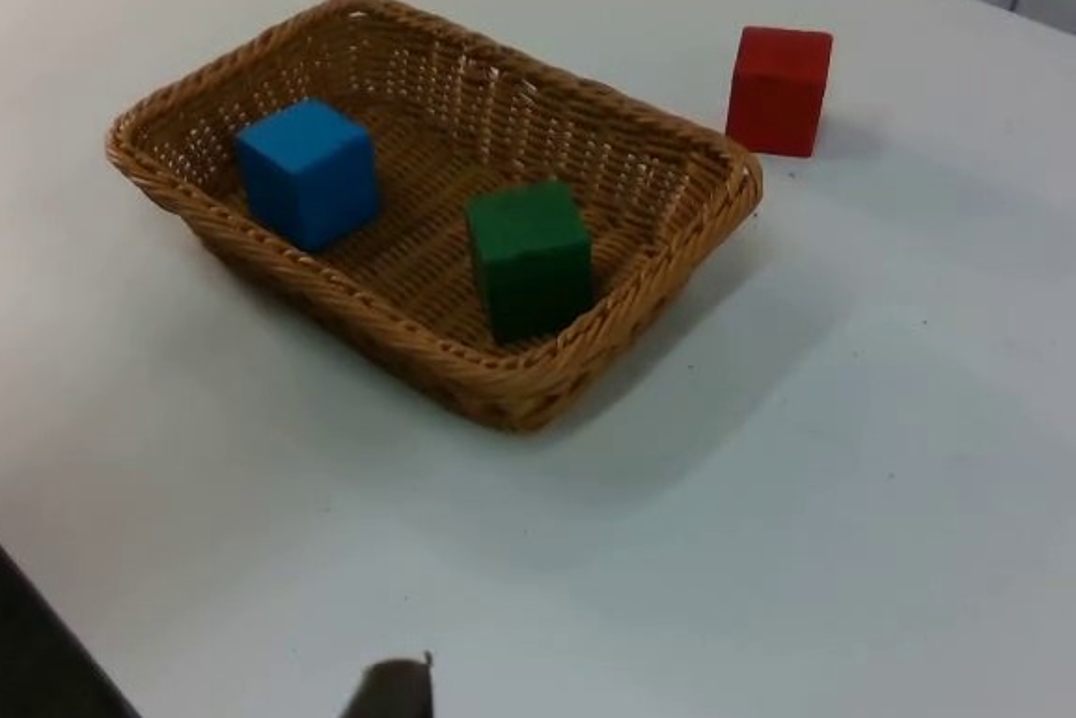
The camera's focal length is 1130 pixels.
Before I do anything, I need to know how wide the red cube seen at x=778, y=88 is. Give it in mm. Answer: Approx. 49 millimetres.
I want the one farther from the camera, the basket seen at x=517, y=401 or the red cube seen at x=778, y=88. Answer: The red cube.
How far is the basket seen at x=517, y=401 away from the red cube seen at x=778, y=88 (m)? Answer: Approx. 0.256 metres.
